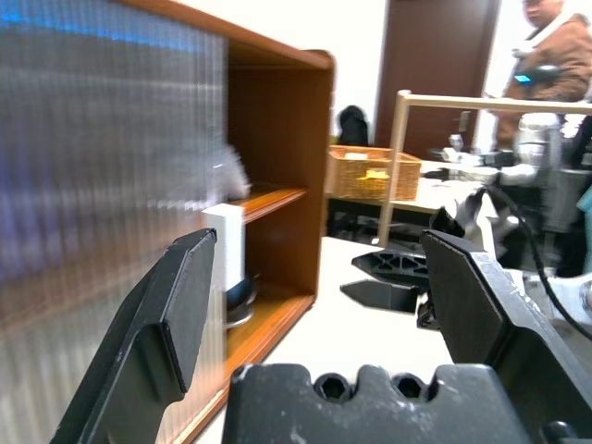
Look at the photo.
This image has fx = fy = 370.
Depth reading at the surface at (306, 401)? Measure in centimeters. Answer in JSON.
Answer: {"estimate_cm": 5.8}
camera to the surface at (486, 385) distance pls
Measure in centimeters. Answer in JSON.
Answer: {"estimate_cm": 6.0}
Find the depth of the surface at (186, 310). Measure in centimeters. Answer in JSON.
Answer: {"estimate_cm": 8.2}
Length of the straight line joining the surface at (306, 401) and the surface at (186, 310)? Measure in centimeters. Answer in JSON.
Answer: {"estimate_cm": 3.7}
Who's farther from the camera here, the surface at (129, 48) or the surface at (567, 380)? Answer in JSON.
Answer: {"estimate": "surface at (129, 48)"}
Give me the range from the camera to the surface at (316, 144). Measure in centimeters. Answer in JSON.
Answer: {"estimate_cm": 45.7}
What's the camera depth reading for the surface at (100, 391)? Measure in centimeters. Answer in JSON.
Answer: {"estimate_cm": 6.1}
